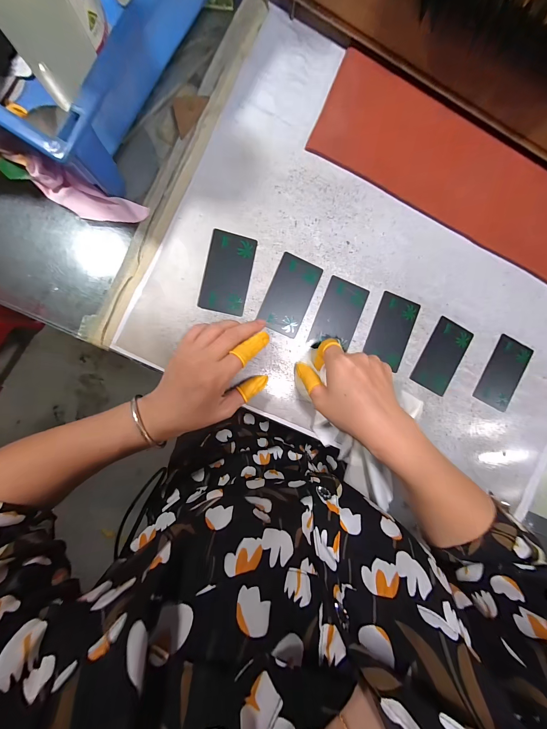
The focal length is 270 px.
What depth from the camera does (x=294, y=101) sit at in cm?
30.2

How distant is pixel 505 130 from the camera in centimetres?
30.8

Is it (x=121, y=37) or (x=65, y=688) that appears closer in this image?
(x=65, y=688)

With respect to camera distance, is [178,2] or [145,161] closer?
[178,2]

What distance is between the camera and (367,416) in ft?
0.770

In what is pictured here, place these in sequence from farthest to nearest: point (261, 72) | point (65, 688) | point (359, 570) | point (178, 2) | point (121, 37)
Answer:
point (261, 72) > point (178, 2) > point (121, 37) > point (359, 570) > point (65, 688)

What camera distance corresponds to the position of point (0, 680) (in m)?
0.116

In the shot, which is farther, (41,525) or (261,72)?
(261,72)

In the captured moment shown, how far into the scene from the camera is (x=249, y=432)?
1.427ft

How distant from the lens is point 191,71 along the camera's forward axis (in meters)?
0.297

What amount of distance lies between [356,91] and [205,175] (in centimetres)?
20.2

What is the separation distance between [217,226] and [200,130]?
0.102 m

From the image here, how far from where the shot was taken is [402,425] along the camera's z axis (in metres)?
0.244

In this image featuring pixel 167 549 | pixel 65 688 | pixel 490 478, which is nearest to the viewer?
pixel 65 688

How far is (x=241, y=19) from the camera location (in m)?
0.292

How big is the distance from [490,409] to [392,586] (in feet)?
0.878

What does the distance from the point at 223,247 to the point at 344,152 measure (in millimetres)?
181

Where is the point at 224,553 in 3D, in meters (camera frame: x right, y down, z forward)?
(-0.030, 0.113, 0.162)

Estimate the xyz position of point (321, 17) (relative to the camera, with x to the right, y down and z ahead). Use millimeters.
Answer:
(52, -378, 294)

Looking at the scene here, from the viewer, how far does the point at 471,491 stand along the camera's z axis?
25.6 cm

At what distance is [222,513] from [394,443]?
0.502 feet

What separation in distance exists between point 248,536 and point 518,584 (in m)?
0.231

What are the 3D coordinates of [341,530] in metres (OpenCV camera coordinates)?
(0.049, 0.120, 0.195)
